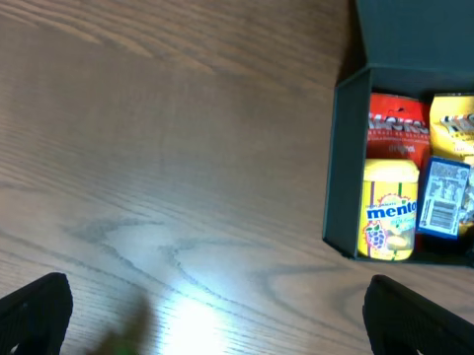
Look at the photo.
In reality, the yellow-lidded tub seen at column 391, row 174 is 4.8 centimetres wide.
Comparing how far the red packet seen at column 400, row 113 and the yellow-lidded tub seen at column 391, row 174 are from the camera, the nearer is the yellow-lidded tub.
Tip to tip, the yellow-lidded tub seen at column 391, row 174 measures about 9.1 centimetres.
